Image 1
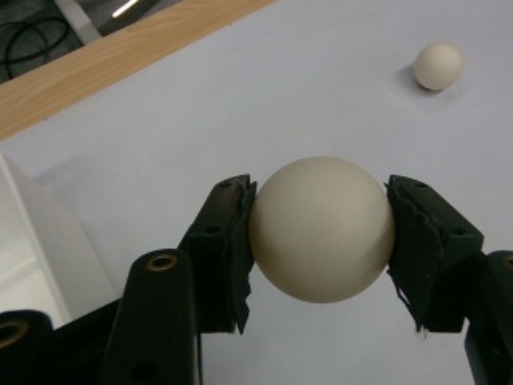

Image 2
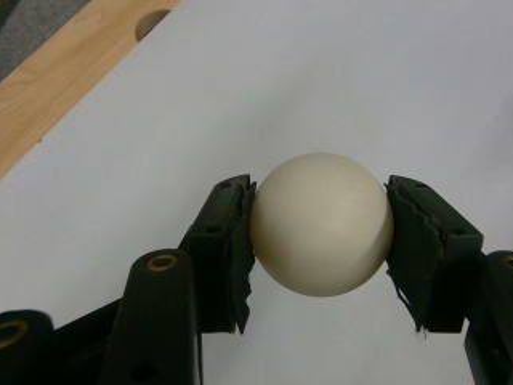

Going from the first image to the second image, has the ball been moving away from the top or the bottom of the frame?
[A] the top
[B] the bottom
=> A
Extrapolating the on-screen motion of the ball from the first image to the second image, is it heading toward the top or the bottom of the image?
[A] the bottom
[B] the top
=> A
